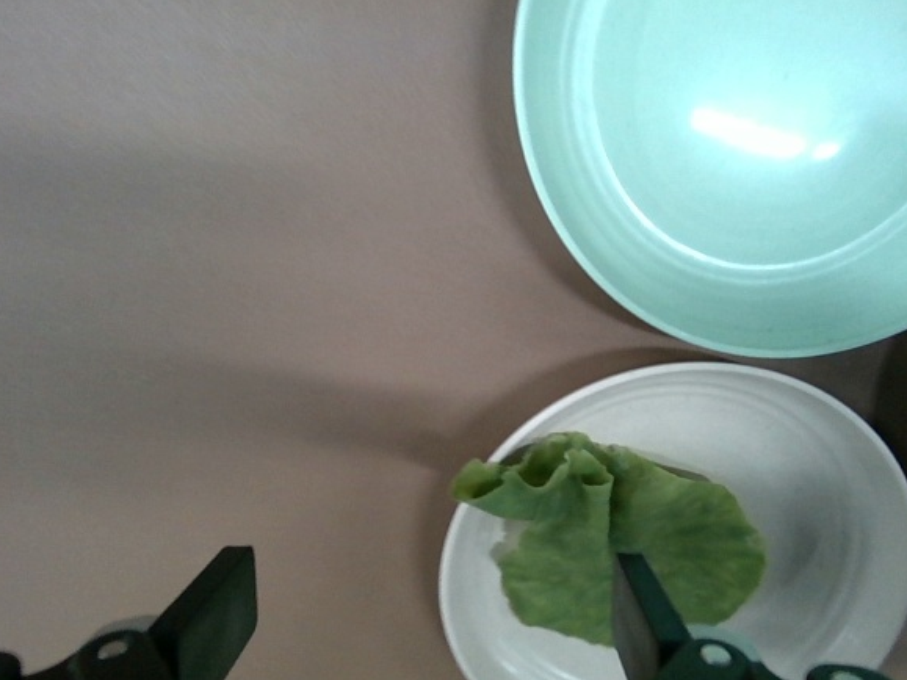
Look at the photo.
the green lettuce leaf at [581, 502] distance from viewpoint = 24.0 centimetres
